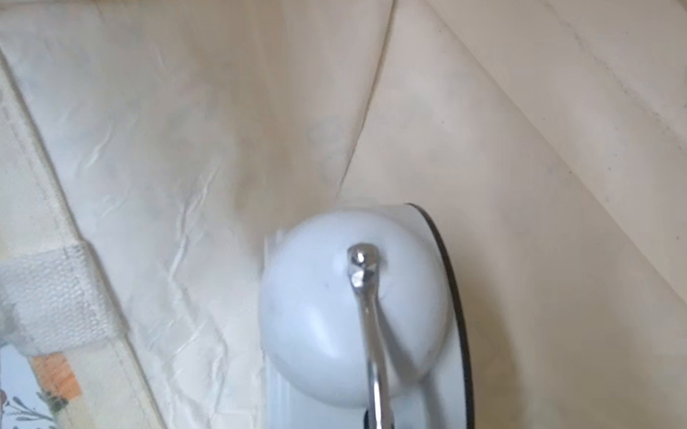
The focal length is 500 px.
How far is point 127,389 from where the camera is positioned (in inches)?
5.28

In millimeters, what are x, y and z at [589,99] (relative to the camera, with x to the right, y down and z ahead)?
(132, -57, 255)

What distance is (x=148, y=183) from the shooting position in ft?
0.503

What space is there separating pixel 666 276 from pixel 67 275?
0.271 meters

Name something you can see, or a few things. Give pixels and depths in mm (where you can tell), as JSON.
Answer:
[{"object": "white twin-bell alarm clock", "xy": [342, 321]}, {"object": "bag", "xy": [642, 150], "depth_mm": 246}]

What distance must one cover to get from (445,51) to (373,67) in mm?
46

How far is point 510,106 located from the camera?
0.888ft

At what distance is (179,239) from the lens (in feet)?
0.512

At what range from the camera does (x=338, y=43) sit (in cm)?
24.4

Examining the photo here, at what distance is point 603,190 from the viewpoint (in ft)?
0.859

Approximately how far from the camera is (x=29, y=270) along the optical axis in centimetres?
13.2

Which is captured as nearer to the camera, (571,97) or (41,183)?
(41,183)

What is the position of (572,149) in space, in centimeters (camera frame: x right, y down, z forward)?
(12.8, -3.4, 26.6)

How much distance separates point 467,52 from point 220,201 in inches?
6.79

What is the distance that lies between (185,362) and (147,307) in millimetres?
18

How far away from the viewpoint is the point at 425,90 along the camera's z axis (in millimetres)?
260

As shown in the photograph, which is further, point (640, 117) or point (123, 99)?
point (640, 117)

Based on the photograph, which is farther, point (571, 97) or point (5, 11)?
point (571, 97)
